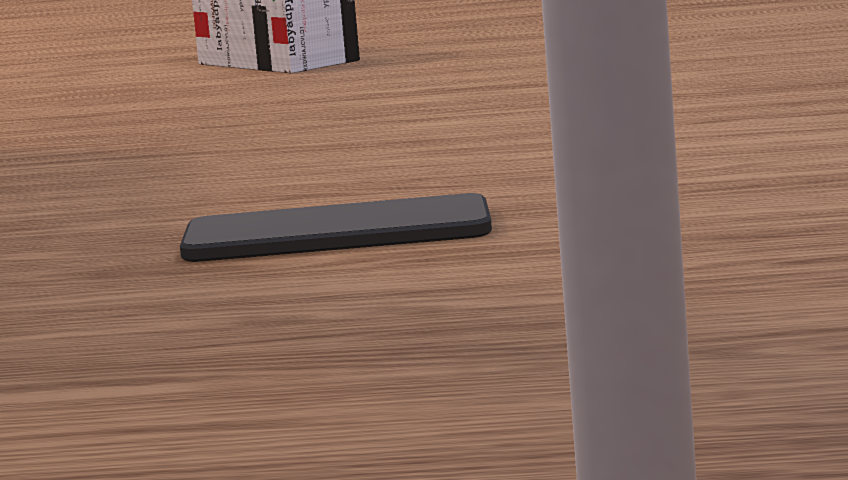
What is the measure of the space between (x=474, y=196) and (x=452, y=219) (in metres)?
0.05

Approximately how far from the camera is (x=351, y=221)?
1.11 metres

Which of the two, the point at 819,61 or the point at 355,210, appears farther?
the point at 819,61

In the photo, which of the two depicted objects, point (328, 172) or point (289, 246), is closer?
point (289, 246)

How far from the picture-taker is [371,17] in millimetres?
1977

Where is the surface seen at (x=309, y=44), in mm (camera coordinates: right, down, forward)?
(-82, -139, 1690)

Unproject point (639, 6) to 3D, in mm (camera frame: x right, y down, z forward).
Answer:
(47, -51, 521)

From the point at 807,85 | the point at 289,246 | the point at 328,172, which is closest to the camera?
the point at 289,246

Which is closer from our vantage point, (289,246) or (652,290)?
(652,290)

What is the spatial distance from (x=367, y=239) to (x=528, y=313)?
163mm

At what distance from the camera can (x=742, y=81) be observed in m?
1.48

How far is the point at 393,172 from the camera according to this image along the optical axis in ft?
4.18

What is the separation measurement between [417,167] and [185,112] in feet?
1.01

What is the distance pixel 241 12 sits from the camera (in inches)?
67.56

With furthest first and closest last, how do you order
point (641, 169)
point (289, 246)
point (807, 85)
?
point (807, 85) → point (289, 246) → point (641, 169)

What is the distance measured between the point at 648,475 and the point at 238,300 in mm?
487

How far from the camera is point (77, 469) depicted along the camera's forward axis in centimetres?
78.9

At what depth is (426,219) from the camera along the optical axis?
1103 millimetres

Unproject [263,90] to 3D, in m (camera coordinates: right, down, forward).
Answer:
(-0.109, -0.102, 1.614)

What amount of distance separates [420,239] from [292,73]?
611 millimetres

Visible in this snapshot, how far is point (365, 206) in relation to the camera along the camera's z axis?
3.758 feet

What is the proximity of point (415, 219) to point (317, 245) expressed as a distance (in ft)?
0.16

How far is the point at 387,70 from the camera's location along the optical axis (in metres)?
1.66
